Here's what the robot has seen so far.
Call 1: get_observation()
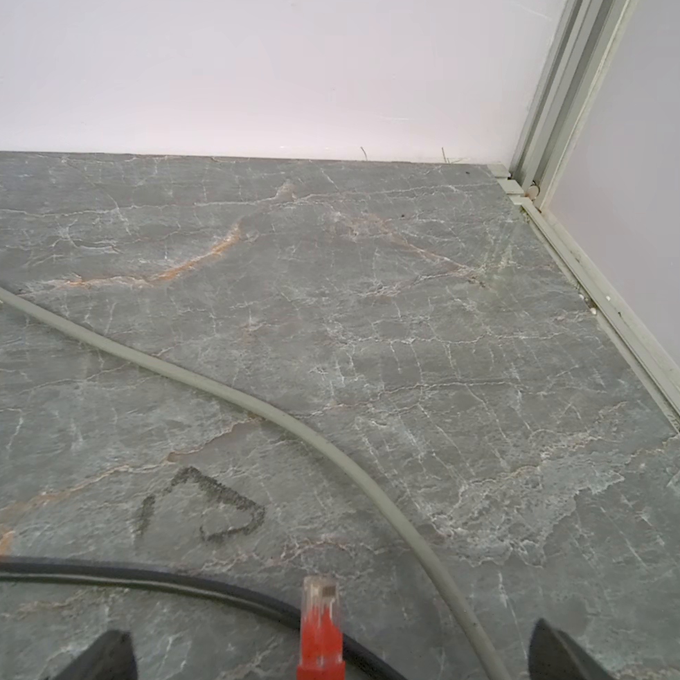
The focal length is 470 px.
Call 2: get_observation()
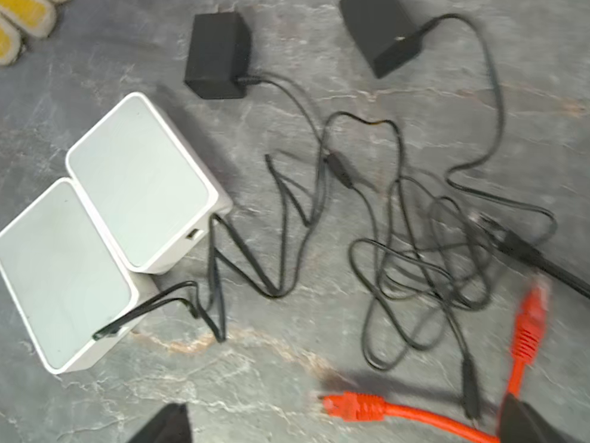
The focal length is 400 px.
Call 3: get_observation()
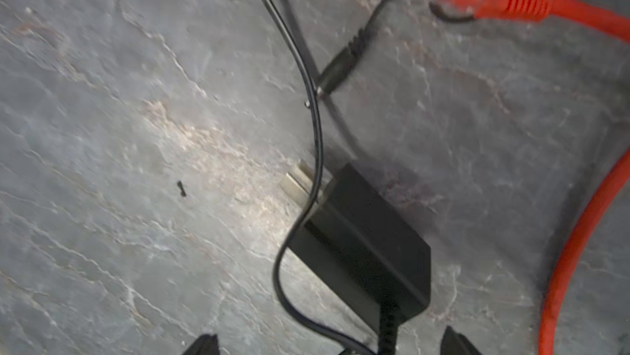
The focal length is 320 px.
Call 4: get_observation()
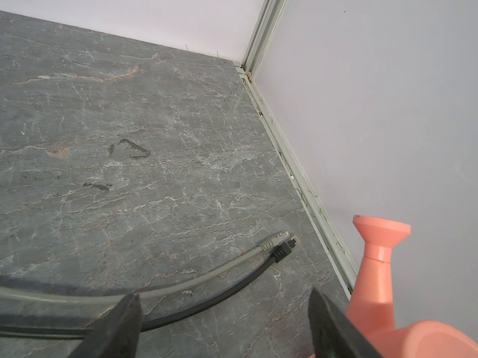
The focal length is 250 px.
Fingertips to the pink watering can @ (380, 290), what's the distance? Roughly 0.164m.
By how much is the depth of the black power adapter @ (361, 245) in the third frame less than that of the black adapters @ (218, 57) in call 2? 0.162m.
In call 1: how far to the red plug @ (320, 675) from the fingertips Roughly 0.043m.
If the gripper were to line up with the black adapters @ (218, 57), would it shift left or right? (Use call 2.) Left.
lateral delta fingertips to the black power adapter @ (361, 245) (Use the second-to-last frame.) Right: 0.012m.
